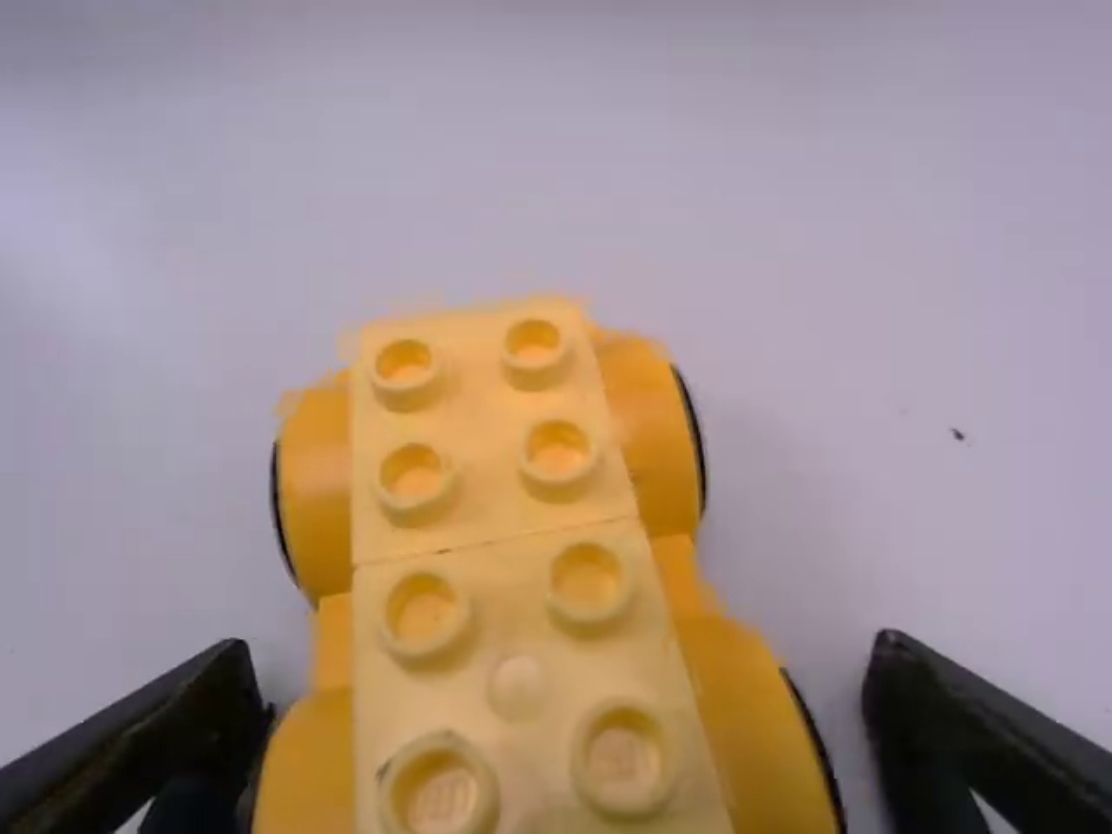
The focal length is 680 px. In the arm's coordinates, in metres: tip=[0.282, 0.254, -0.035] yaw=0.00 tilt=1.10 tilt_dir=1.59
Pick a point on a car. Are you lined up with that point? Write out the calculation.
Car: pixel (497, 574)
Spot straight below the gripper: (563, 674)
Offset right in the picture ~ -0.006 m
Offset up in the picture ~ 0.001 m
Picture right, in the arm's axes = (cos(yaw), sin(yaw)) = (cos(0.00), sin(0.00)) = (1.000, 0.000)
Picture up, in the arm's axes = (-sin(yaw), cos(yaw)) = (0.000, 1.000)
Move = offset right * picture right + offset up * picture up = -0.006 * (1.000, 0.000) + 0.001 * (0.000, 1.000) = (-0.006, 0.001) m
Goal = tip + move = (0.282, 0.254) + (-0.006, 0.001) = (0.276, 0.255) m
Length of the move = sqrt((-0.006)**2 + 0.001**2) = 0.006 m
Lined up (within 0.02 m)? 0.006 < 0.02, so yes
